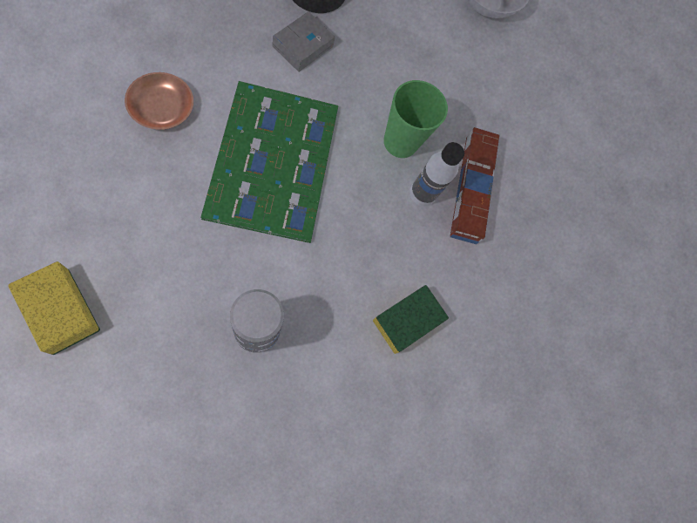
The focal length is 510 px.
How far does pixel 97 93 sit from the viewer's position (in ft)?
2.63

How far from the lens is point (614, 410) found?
0.80 m

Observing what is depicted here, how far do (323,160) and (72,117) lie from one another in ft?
1.28

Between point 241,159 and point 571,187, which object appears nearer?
point 241,159

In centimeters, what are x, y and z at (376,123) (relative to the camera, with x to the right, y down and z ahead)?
(4.9, -23.7, 87.4)

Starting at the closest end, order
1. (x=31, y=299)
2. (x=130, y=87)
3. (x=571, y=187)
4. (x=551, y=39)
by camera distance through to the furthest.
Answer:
(x=31, y=299), (x=130, y=87), (x=571, y=187), (x=551, y=39)

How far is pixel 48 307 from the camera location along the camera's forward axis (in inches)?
26.13

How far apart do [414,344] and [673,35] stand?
0.87 m

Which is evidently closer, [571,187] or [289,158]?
[289,158]

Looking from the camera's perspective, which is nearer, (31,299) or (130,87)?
(31,299)

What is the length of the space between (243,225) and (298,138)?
17.5 centimetres

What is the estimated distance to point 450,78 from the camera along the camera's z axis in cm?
92.7

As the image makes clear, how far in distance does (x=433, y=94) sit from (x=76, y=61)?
56.9 cm

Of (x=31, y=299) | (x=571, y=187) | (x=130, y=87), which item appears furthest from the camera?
(x=571, y=187)

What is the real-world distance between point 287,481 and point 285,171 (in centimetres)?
45.7

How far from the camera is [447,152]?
71.2 centimetres

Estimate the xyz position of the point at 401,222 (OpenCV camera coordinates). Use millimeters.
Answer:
(86, -63, 829)

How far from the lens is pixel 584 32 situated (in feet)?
3.33

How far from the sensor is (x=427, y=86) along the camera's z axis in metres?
0.78

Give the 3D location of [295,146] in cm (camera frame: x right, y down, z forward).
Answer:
(-8.5, -18.5, 82.4)

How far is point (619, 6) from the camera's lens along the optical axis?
3.452 feet

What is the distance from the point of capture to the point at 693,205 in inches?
37.00

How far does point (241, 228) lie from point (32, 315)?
298mm
